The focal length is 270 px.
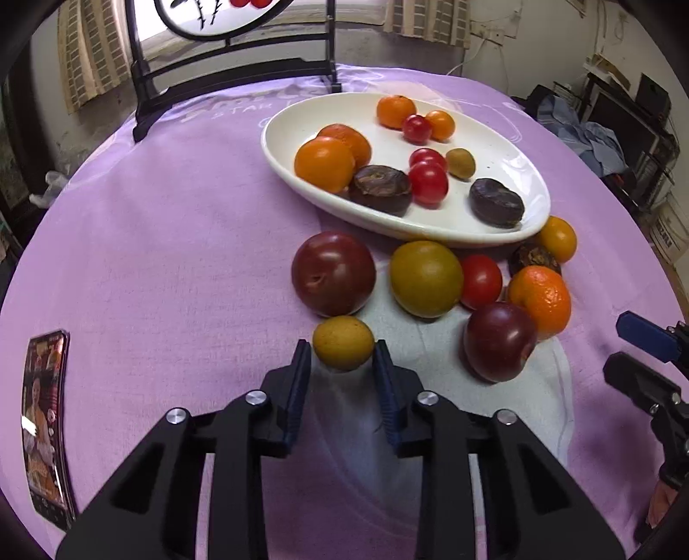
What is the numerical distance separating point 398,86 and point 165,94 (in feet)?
1.371

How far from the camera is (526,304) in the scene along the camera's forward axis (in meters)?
0.113

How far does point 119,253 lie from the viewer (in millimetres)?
156

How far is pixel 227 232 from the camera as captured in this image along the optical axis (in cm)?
16.9

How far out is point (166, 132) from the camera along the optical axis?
0.280 m

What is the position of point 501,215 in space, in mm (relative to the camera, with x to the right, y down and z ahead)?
(111, -47, 155)

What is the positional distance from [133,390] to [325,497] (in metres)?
0.116

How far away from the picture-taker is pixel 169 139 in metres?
0.260

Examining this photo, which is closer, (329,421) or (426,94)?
(329,421)

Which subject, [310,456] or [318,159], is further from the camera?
[318,159]

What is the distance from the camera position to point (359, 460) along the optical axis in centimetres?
9.7

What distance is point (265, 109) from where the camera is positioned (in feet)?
0.948

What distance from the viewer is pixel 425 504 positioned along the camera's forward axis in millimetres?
45

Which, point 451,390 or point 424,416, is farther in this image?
point 451,390

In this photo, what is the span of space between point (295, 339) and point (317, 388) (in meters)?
0.027

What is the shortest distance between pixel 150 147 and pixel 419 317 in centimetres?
37.7

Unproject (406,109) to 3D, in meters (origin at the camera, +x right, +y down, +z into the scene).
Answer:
(0.070, -0.187, 0.233)
